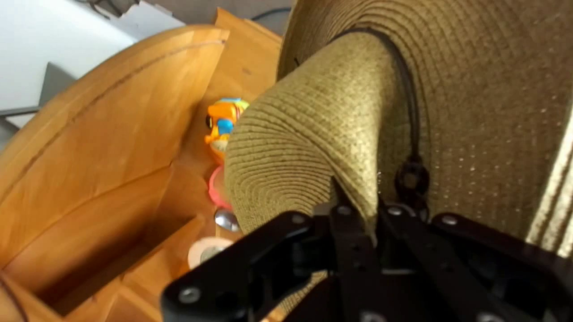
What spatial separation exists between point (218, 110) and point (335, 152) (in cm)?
46.6

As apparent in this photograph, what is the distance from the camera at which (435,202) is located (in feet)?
0.52

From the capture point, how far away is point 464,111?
0.15 m

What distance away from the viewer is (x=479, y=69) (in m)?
0.14

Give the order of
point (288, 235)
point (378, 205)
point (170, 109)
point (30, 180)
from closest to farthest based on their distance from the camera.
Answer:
point (288, 235)
point (378, 205)
point (30, 180)
point (170, 109)

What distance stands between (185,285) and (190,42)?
1.582 feet

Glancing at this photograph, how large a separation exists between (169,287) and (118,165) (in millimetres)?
484

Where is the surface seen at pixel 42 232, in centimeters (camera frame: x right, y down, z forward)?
(-32.5, 9.2, 43.5)

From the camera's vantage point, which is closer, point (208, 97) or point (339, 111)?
point (339, 111)

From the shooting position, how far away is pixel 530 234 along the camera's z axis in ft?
0.39

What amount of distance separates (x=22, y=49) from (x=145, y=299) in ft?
2.08

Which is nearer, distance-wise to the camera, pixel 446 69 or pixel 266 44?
pixel 446 69

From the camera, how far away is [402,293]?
0.287ft

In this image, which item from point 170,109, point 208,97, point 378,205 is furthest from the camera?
point 208,97

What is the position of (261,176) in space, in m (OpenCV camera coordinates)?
(-0.014, 0.007, 0.171)

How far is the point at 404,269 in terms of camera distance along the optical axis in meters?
0.10

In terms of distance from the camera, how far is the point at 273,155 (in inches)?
6.37

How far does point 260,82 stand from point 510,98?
1.582 feet

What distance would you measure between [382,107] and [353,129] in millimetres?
25

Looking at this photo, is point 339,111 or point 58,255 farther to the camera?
point 58,255

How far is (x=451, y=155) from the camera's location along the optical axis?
15.2cm

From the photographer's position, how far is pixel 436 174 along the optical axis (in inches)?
6.18

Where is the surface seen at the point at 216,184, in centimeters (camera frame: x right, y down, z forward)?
(-13.8, 4.2, 63.4)
